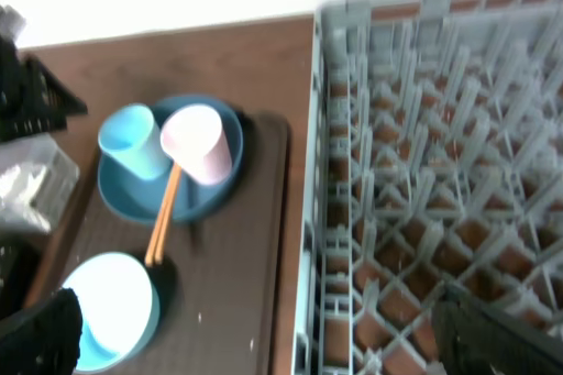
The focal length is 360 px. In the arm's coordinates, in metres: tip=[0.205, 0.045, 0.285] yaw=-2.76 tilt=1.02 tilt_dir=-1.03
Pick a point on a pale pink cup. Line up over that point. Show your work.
Pale pink cup: pixel (194, 141)
Spot straight below the gripper: below the image
Offset right in the image ≈ -0.124 m
Offset up in the image ≈ 0.259 m
Image right, in the arm's axes = (cos(yaw), sin(yaw)) = (cos(-2.76), sin(-2.76)) = (-0.928, -0.372)
Image up, in the arm's axes = (-sin(yaw), cos(yaw)) = (0.372, -0.928)
Move = offset right × image right + offset up × image up = -0.124 × (-0.928, -0.372) + 0.259 × (0.372, -0.928) = (0.211, -0.194) m
New position = tip + move = (0.205, 0.045) + (0.211, -0.194) = (0.416, -0.149) m
Length of the move = √(0.211² + (-0.194)²) = 0.287 m
Already lined up (within 0.02 m)? 0.287 ≥ 0.02, so no
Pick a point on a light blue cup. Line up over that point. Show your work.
Light blue cup: pixel (128, 135)
Spot straight below the gripper: below the image
Offset right in the image ≈ -0.225 m
Offset up in the image ≈ 0.294 m
Image right, in the arm's axes = (cos(yaw), sin(yaw)) = (cos(-2.76), sin(-2.76)) = (-0.928, -0.372)
Image up, in the arm's axes = (-sin(yaw), cos(yaw)) = (0.372, -0.928)
Move = offset right × image right + offset up × image up = -0.225 × (-0.928, -0.372) + 0.294 × (0.372, -0.928) = (0.318, -0.189) m
New position = tip + move = (0.205, 0.045) + (0.318, -0.189) = (0.523, -0.144) m
Length of the move = √(0.318² + (-0.189)²) = 0.370 m
Already lined up (within 0.02 m)? 0.370 ≥ 0.02, so no
